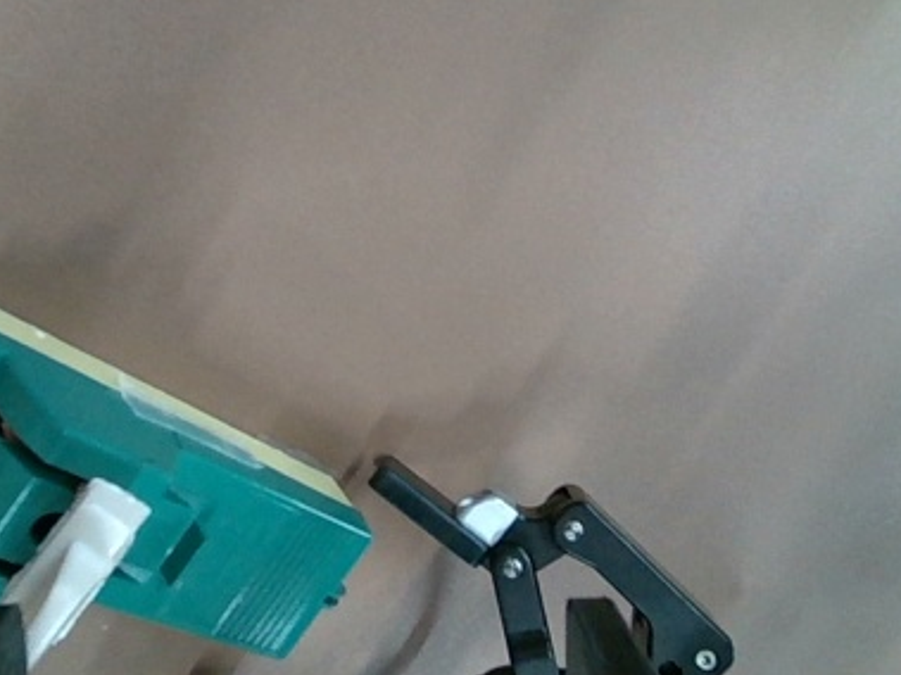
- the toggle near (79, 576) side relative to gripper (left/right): left
